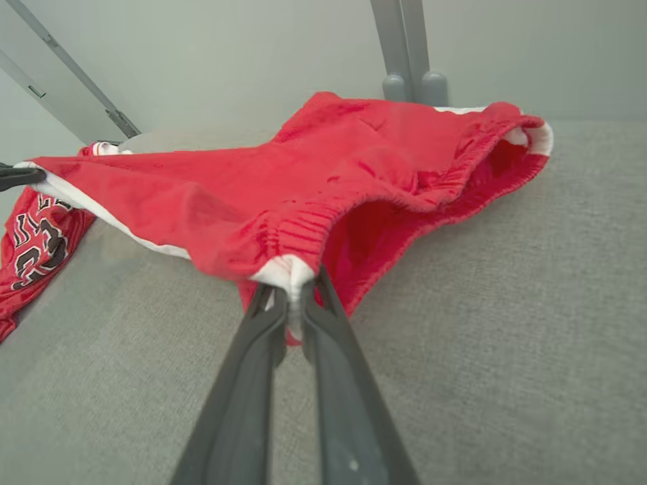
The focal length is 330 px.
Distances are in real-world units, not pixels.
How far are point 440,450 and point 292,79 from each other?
675mm

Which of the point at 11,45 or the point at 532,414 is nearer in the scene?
the point at 532,414

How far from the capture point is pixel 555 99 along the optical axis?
0.503 meters

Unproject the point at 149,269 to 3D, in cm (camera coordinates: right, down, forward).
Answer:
(-16.7, 2.6, 30.2)

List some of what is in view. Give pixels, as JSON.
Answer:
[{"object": "shorts", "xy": [282, 182]}]

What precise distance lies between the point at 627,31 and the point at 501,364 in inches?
18.12

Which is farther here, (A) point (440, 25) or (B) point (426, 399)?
(A) point (440, 25)

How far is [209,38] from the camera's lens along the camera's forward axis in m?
0.665

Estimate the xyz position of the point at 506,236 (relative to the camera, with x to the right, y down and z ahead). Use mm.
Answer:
(109, -4, 213)

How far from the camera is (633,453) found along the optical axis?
141 millimetres

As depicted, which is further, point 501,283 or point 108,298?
point 108,298

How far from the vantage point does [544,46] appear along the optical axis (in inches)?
17.81

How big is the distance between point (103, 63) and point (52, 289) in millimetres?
853

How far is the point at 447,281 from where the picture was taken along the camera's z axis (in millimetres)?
206

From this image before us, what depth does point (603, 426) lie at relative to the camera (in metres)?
0.149

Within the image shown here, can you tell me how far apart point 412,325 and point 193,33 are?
2.484ft

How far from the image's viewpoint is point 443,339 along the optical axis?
188mm

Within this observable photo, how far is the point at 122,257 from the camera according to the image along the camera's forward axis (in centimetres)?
32.9
